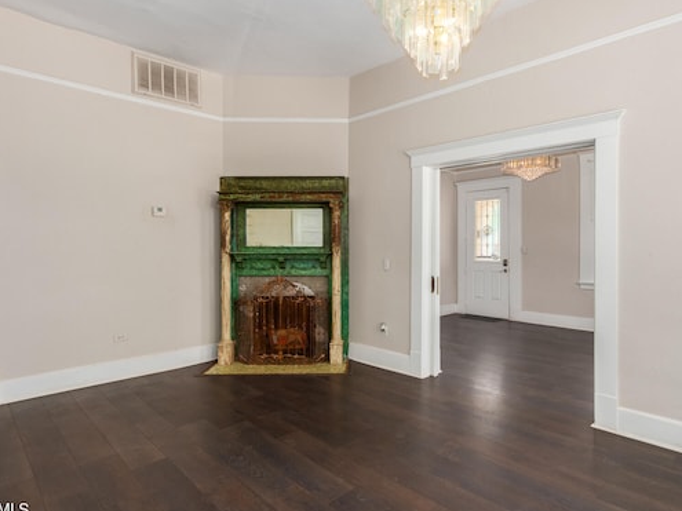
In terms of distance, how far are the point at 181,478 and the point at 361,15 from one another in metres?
3.64

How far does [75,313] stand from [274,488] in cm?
274

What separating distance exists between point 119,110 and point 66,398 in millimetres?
2664

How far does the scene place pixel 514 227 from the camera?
274 inches

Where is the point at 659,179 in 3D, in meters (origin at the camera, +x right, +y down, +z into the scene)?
(2.11, -0.50, 2.51)

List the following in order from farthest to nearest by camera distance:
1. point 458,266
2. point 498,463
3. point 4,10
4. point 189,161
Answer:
point 458,266 → point 189,161 → point 4,10 → point 498,463

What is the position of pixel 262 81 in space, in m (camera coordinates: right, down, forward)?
(-0.89, -2.01, 4.71)

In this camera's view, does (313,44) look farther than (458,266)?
No

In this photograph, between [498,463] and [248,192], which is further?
[248,192]

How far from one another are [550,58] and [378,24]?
1502mm

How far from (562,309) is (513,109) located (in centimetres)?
431

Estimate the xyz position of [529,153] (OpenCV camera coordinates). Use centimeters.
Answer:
(156, -84, 319)

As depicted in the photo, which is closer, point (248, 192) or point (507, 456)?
point (507, 456)

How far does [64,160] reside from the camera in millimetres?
3832

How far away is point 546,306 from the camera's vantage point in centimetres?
654

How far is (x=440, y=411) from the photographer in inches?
127

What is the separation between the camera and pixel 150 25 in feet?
12.1

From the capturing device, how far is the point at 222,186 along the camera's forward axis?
4.44 m

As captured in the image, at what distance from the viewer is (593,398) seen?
3.33 m

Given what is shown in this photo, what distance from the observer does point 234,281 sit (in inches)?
183

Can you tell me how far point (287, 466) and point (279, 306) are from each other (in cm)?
217

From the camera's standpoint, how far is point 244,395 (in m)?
3.66

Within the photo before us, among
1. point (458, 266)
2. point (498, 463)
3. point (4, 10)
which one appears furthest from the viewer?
point (458, 266)
